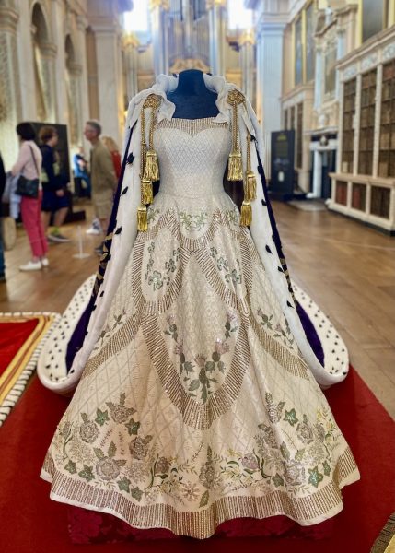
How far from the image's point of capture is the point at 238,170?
1858 mm

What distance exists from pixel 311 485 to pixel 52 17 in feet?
39.2

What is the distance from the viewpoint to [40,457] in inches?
82.0

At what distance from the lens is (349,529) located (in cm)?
169

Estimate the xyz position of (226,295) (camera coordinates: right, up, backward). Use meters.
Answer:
(0.10, -0.06, -1.70)

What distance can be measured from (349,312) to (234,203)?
2.18 meters

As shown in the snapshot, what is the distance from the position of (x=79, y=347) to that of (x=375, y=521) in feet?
4.64

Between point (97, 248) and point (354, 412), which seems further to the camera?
point (97, 248)

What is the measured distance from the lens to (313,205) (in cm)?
1179

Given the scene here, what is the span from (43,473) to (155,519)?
0.38m

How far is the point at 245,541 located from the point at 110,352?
2.39 feet

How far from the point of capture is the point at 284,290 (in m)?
1.94

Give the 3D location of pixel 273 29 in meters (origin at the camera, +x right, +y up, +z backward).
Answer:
(2.38, 7.75, -16.52)

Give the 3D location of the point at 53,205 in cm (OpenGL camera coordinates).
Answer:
(-172, 85, -629)

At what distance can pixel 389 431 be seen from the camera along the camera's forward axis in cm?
223

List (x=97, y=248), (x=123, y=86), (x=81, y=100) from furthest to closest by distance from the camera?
(x=123, y=86)
(x=81, y=100)
(x=97, y=248)

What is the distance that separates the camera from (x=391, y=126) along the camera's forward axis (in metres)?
7.46

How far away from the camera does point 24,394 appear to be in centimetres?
263

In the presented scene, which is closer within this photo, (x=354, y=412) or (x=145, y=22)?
(x=354, y=412)

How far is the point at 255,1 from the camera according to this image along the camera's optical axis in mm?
17844

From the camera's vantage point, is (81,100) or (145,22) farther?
(145,22)

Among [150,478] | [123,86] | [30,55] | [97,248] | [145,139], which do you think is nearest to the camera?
[150,478]

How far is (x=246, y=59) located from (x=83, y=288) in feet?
56.2
